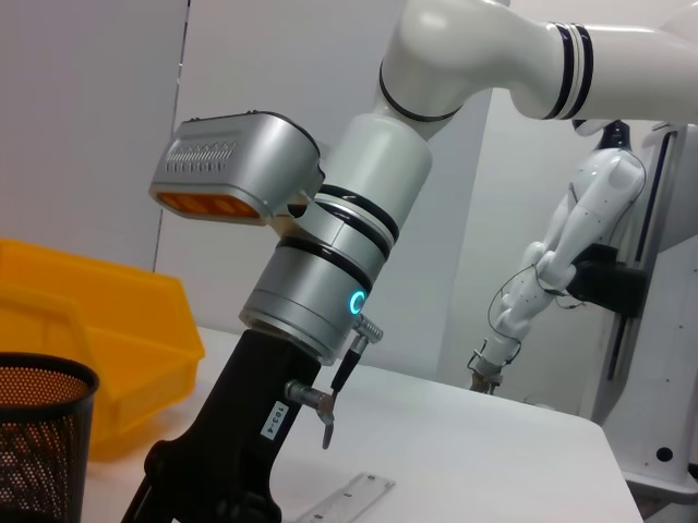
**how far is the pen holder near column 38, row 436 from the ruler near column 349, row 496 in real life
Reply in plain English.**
My estimate is 243mm.

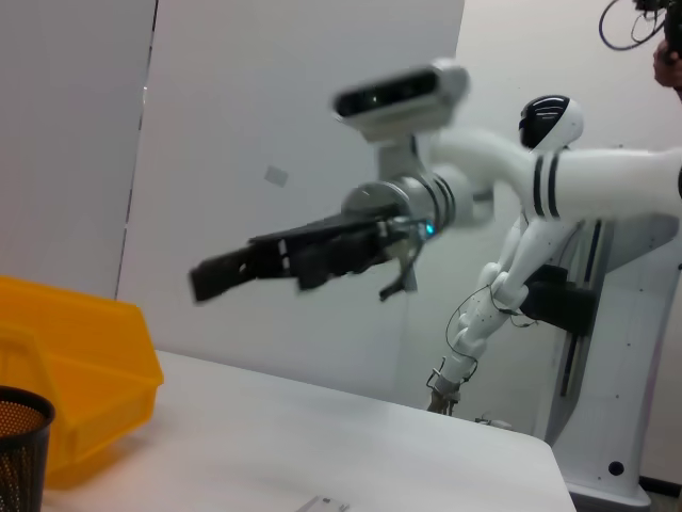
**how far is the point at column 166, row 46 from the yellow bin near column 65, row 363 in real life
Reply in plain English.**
My estimate is 475mm.

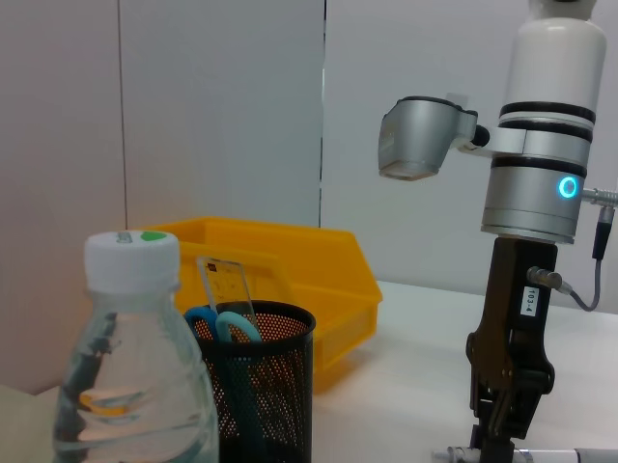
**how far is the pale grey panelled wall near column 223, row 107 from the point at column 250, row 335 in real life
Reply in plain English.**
My estimate is 416mm.

